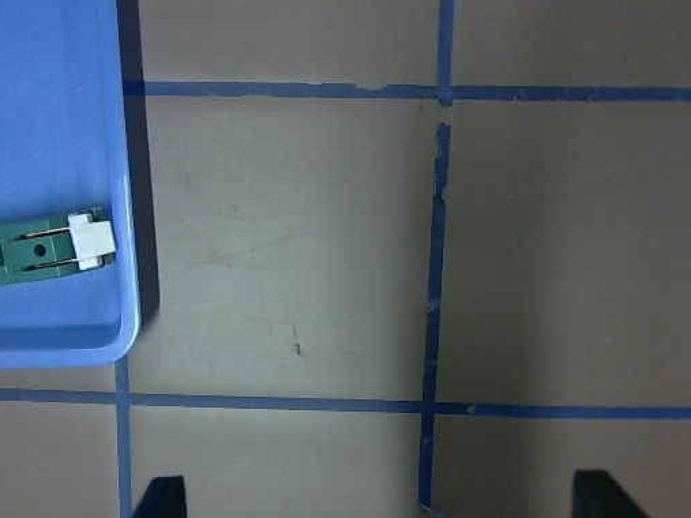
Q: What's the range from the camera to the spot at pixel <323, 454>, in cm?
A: 50.1 cm
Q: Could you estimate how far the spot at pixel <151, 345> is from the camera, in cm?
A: 48.7 cm
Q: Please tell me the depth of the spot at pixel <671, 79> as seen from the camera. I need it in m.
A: 0.451 m
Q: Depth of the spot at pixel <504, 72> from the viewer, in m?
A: 0.451 m
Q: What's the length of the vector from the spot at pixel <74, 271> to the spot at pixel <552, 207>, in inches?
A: 13.6 in
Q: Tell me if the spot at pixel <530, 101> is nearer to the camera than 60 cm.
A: yep
